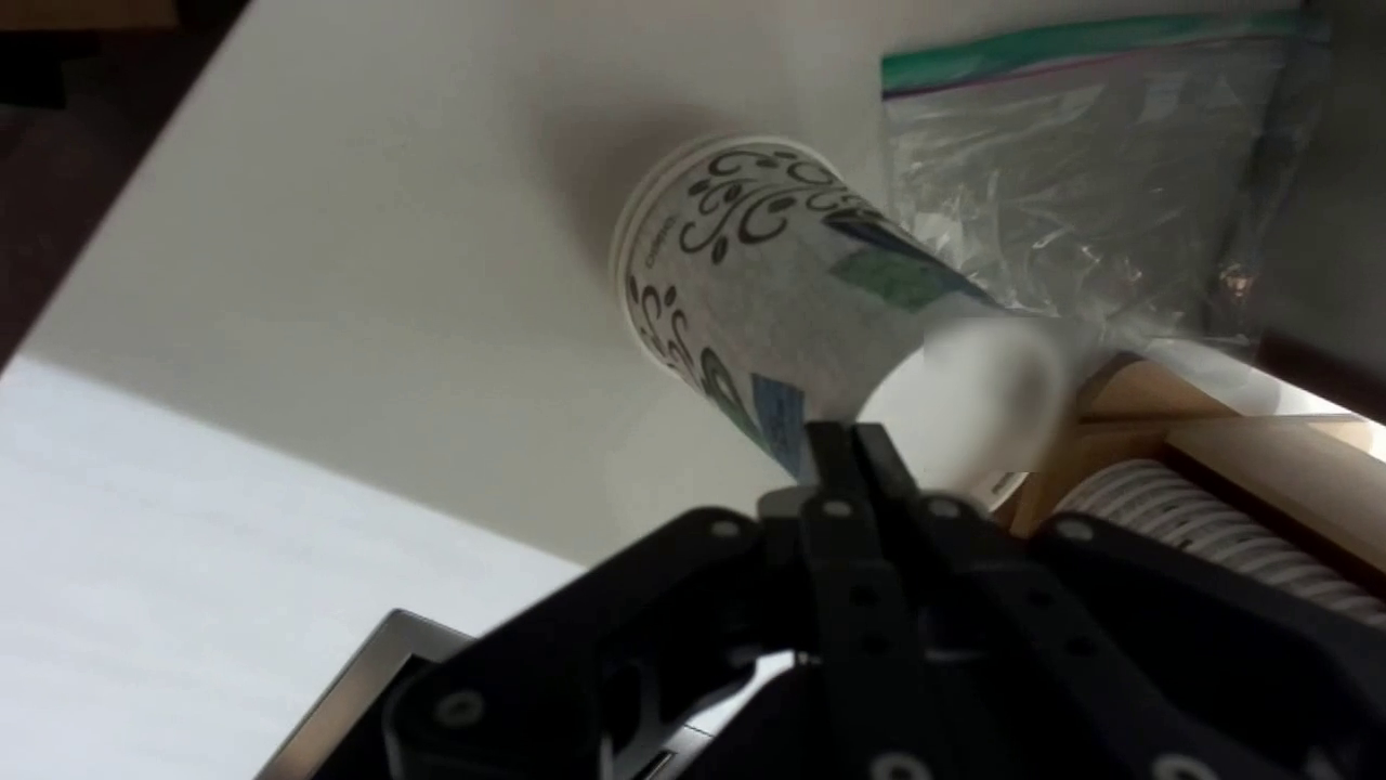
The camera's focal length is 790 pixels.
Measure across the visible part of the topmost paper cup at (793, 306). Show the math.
Real size ≈ 15.0 cm
Opposite edges: (638, 189), (1021, 478)
Size in pixels = √((1021 − 638)² + (478 − 189)²) = 480 px
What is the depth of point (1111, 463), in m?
0.369
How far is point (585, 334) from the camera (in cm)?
29.3
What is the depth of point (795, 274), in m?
0.188
